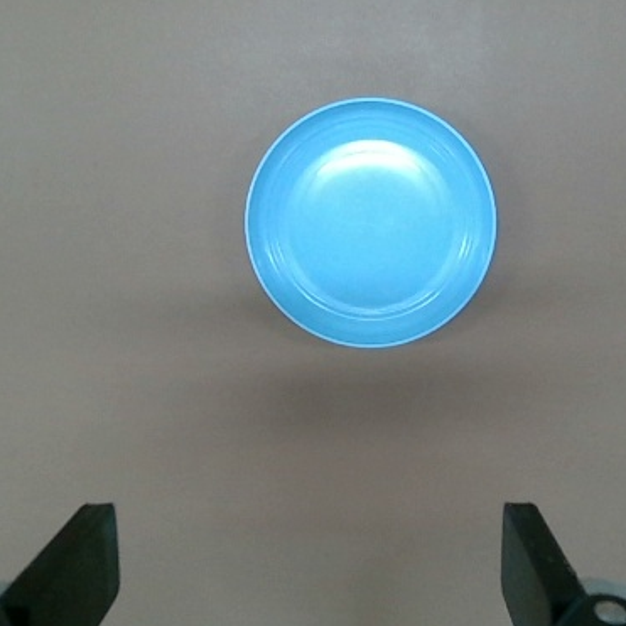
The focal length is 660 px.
planar gripper move to the blue plate at (x=372, y=213): 0.03 m to the right, then 0.08 m up.
the blue plate at (x=372, y=213) forward distance from tips along the gripper's axis: 0.38 m.
